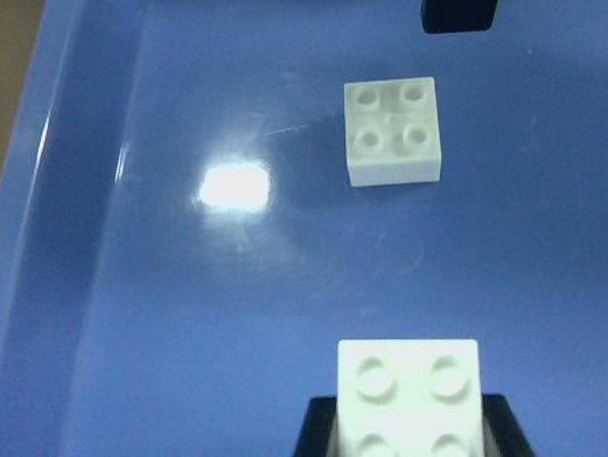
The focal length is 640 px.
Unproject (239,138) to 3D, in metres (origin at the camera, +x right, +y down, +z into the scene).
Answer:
(-0.024, -0.034, 0.243)

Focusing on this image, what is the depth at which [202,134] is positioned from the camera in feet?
0.81

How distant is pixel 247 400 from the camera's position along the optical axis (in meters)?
0.21

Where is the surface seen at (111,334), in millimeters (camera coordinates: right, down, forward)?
(-66, 36, 227)

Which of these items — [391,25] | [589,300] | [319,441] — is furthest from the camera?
[391,25]

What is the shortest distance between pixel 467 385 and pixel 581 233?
0.317ft

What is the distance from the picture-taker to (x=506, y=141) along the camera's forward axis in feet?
0.74

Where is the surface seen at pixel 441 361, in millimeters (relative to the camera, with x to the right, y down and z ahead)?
(32, 31, 145)

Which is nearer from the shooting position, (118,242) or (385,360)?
(385,360)

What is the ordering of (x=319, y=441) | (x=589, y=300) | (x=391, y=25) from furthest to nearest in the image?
1. (x=391, y=25)
2. (x=589, y=300)
3. (x=319, y=441)

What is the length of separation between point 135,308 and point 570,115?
171 millimetres

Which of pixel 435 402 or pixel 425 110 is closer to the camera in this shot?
pixel 435 402

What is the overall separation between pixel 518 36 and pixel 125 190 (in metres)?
0.16

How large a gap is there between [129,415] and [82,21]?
14.3 cm

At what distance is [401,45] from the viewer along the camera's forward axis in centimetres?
24.5

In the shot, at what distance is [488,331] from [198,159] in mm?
122

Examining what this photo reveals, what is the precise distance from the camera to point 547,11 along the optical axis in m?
0.24

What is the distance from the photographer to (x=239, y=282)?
22.5cm

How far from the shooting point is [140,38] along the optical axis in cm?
26.4

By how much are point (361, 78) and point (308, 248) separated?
0.07m

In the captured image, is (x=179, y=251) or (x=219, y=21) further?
(x=219, y=21)

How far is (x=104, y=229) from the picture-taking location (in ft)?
0.79

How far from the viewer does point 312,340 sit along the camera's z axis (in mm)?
215
